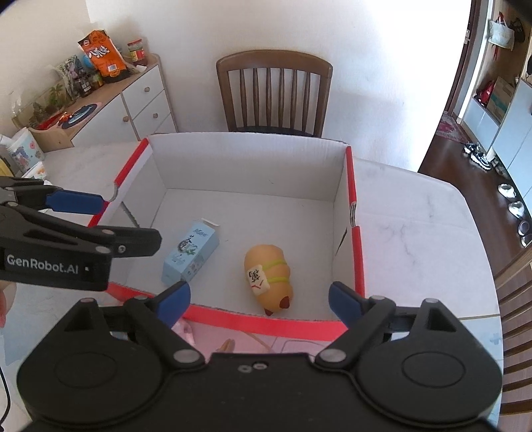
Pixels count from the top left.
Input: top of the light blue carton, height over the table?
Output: 3.6 centimetres
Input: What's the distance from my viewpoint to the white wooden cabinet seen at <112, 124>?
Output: 70.8 centimetres
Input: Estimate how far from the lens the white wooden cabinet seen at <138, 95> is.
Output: 80.4 centimetres
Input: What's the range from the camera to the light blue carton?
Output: 28.4 centimetres
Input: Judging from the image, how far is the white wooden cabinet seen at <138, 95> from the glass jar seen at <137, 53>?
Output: 22.2 centimetres
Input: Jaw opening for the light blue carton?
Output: 4.0 centimetres
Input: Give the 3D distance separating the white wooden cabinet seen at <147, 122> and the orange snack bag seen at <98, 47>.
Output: 42.0 centimetres
